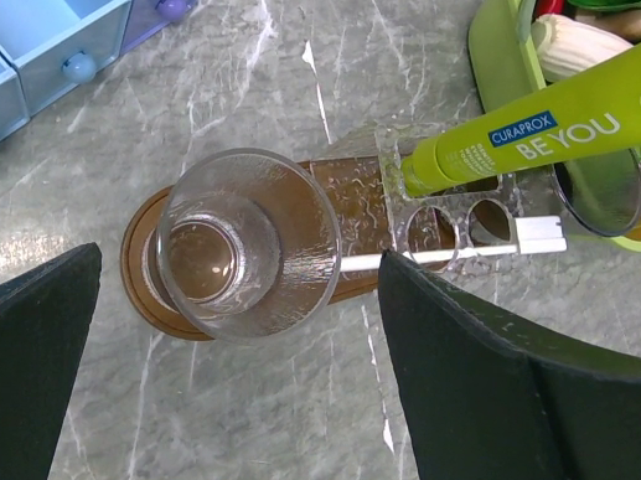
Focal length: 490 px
* **the tube at (596, 112) offset from gripper (L/R):** Right by 132 mm.
* **the tube at (596, 112) forward offset from the fingertips along the gripper's axis:** 60 mm.
